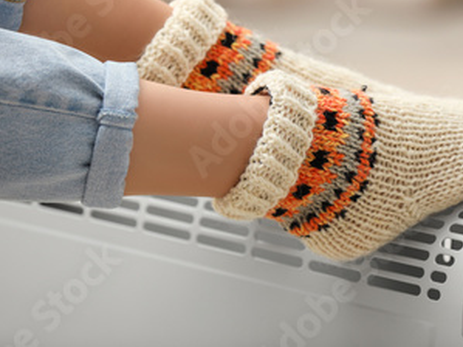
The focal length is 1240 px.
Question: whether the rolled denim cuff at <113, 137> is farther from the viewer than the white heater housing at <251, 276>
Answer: nope

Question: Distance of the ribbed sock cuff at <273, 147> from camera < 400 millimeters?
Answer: nope

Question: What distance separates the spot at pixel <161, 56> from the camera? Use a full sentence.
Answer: As far as I can tell, the spot at pixel <161, 56> is 1046 millimeters from the camera.

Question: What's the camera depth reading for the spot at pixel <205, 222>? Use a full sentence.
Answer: The spot at pixel <205, 222> has a depth from the camera of 1086 millimeters.

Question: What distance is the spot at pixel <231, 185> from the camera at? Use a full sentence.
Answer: Measured from the camera, the spot at pixel <231, 185> is 957 millimeters away.

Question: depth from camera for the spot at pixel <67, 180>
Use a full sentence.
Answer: From the lens, the spot at pixel <67, 180> is about 889 millimeters away.

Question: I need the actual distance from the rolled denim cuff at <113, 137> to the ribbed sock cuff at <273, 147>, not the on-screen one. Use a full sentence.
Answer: Between the rolled denim cuff at <113, 137> and the ribbed sock cuff at <273, 147>, the distance is 126 millimeters.

